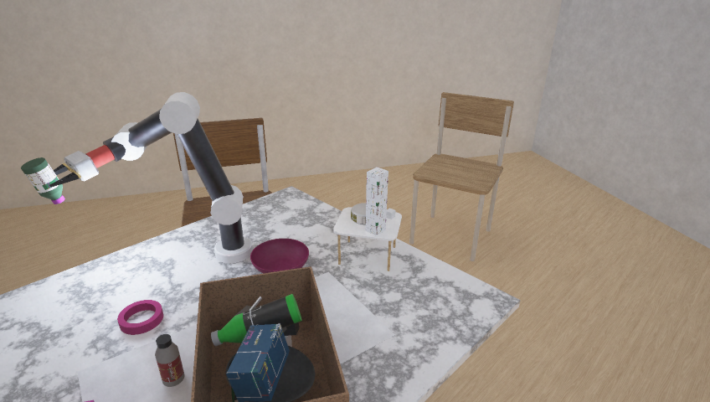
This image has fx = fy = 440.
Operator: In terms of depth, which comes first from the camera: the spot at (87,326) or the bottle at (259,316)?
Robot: The bottle at (259,316)
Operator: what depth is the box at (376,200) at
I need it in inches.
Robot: 48.8 in
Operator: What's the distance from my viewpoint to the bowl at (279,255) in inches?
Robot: 55.2 in
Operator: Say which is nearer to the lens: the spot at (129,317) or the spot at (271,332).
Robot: The spot at (271,332)
